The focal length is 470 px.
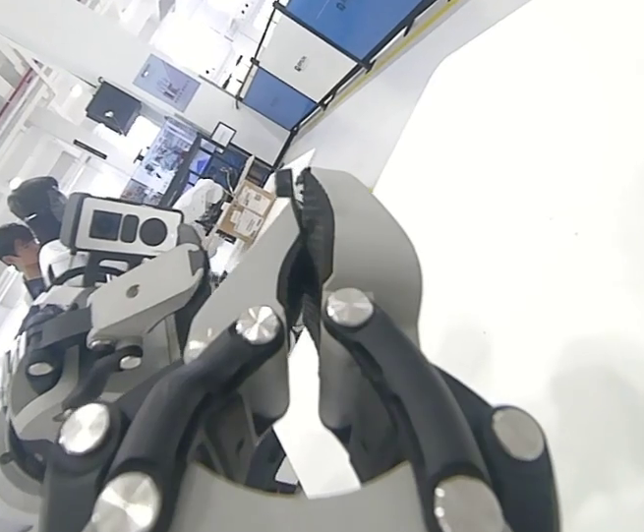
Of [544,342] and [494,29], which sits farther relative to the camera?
[494,29]

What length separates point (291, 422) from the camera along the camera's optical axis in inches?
21.80

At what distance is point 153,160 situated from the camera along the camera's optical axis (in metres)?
5.291

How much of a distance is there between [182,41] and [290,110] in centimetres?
194.0

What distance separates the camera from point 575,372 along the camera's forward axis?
257 millimetres

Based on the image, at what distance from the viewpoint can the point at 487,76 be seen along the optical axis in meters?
0.501

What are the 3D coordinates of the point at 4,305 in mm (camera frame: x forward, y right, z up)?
(6485, -4642, -521)

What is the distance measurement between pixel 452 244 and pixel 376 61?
3901 mm

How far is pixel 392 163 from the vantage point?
64.6 centimetres

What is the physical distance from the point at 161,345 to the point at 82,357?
4.2cm

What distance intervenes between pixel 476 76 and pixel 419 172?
136 millimetres

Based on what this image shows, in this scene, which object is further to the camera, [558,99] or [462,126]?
[462,126]

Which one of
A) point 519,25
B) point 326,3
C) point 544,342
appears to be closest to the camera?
point 544,342

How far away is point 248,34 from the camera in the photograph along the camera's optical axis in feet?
18.988

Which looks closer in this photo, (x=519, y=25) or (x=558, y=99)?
(x=558, y=99)

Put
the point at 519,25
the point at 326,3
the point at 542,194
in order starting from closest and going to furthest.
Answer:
the point at 542,194 → the point at 519,25 → the point at 326,3

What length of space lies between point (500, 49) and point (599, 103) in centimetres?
22.0

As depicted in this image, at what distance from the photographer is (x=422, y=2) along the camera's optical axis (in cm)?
299.9

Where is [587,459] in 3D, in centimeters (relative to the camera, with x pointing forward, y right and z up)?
(23.3, 13.0, -9.1)

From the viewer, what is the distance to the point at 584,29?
0.372 m

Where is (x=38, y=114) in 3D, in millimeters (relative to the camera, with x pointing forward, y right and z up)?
(5599, -3777, 2071)

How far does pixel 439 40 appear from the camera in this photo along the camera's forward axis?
8.596 ft

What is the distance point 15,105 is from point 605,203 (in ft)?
22.022
